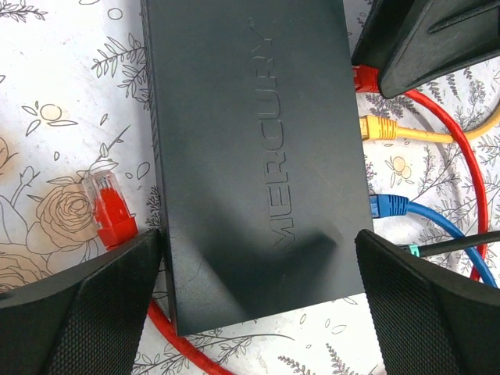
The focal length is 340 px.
**Question:** Does the end effector need a leftward or rightward shift to align with the yellow plug @ [376, 128]?
**Answer:** right

**Question:** The gripper needs to line up with the red plug @ [117, 226]; what side-to-side move does that take in millimetres?
**Answer:** left 60mm

**Question:** How far into the scene is the yellow plug @ [376, 128], counting from the camera in millimetres?
**Answer:** 186mm

